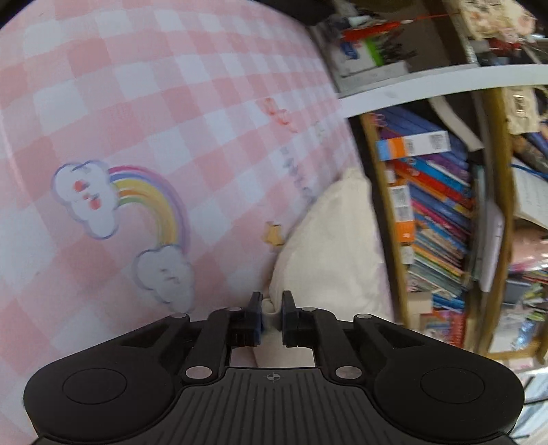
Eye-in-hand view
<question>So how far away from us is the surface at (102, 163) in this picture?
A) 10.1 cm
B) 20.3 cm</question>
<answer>A</answer>
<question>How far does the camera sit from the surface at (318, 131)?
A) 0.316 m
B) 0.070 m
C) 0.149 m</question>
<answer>A</answer>
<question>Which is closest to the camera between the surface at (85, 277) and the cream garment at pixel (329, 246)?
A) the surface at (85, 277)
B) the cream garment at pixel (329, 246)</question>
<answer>A</answer>
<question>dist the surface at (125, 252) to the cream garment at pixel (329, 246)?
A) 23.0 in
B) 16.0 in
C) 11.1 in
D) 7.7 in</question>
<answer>D</answer>
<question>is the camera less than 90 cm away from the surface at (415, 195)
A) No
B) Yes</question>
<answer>B</answer>
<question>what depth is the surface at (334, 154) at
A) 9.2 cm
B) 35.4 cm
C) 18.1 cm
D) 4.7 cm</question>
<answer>B</answer>
